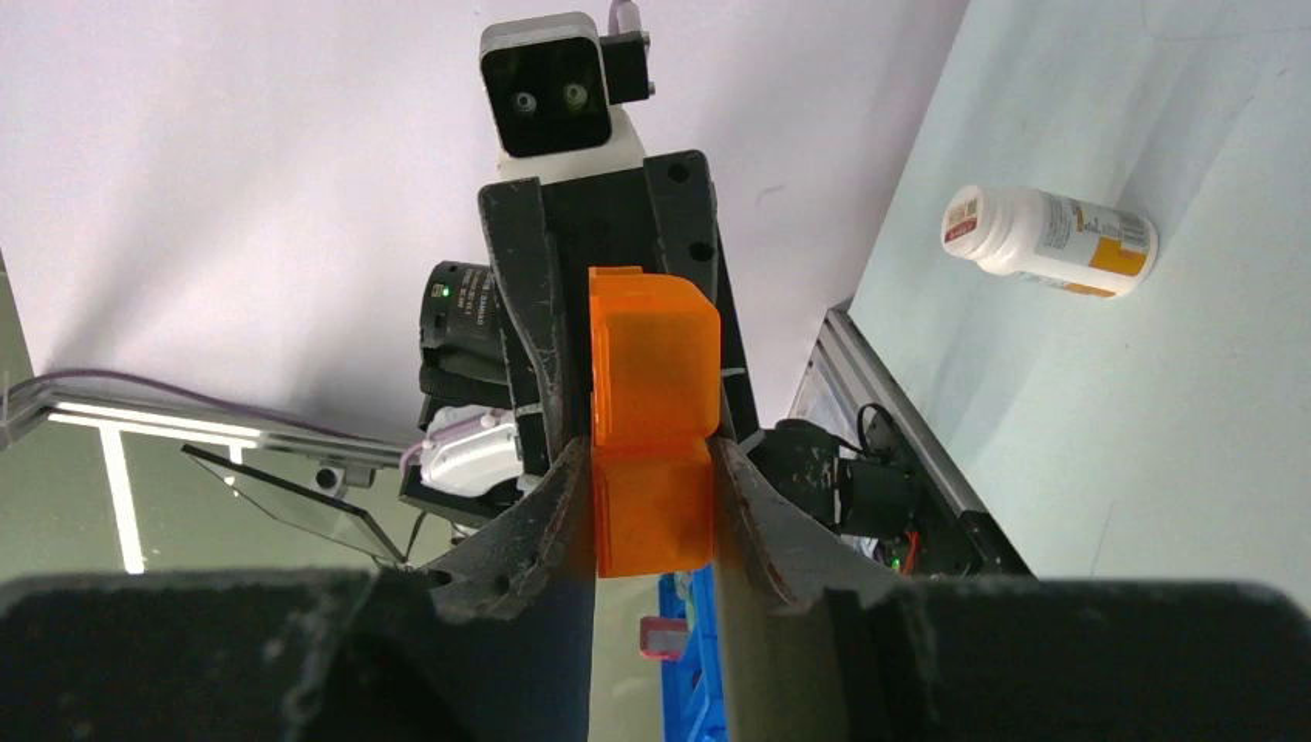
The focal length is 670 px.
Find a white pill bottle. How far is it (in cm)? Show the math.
Pixel: (1052, 238)
Edges: (943, 216), (1156, 262)
Size in pixels = √((1156 − 943)² + (262 − 216)²) = 218 px
True size ≈ 11.6 cm
Distance from the camera = focal length × true size / size in pixels = 670 × 11.6 / 218 = 35.7 cm
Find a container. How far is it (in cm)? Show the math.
Pixel: (653, 408)
Edges: (590, 422), (719, 421)
Size in pixels = √((719 − 590)² + (422 − 421)²) = 129 px
True size ≈ 2.4 cm
Distance from the camera = focal length × true size / size in pixels = 670 × 2.4 / 129 = 12.5 cm
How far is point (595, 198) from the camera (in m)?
0.233
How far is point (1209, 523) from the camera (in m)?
0.308
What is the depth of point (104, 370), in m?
0.808
